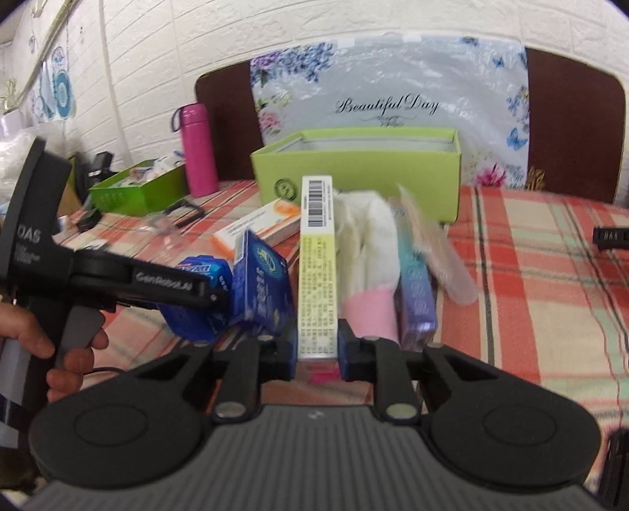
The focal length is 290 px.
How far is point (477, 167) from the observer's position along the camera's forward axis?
41.6 centimetres

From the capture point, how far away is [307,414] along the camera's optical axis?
0.06 m

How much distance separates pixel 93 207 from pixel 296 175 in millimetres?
645

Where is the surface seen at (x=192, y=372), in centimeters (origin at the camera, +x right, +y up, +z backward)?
(-3.3, -3.2, -7.0)

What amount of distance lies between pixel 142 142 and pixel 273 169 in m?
0.59

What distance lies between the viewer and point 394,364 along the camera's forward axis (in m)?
0.08

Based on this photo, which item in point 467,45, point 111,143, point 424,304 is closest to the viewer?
point 424,304

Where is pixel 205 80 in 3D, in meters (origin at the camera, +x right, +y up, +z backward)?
(-0.238, 0.376, -0.521)

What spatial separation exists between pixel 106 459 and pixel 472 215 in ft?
1.32

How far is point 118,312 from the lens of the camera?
0.28 meters

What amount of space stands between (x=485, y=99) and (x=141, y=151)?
87.6 centimetres

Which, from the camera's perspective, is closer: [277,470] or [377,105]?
[277,470]

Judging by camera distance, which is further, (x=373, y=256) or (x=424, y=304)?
(x=373, y=256)

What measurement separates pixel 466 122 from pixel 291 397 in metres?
0.45

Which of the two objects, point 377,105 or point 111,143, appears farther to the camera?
point 111,143

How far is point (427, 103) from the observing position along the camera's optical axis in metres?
0.39

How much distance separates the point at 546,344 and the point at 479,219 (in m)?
0.20

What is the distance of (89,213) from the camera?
0.56 m

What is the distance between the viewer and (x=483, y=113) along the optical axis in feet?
1.19

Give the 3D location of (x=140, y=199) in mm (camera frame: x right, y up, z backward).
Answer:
(-349, 110, -501)

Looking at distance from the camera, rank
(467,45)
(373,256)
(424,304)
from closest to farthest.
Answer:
(424,304) < (373,256) < (467,45)

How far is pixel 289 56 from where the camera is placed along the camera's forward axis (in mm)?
430

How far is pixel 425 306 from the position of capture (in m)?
0.18
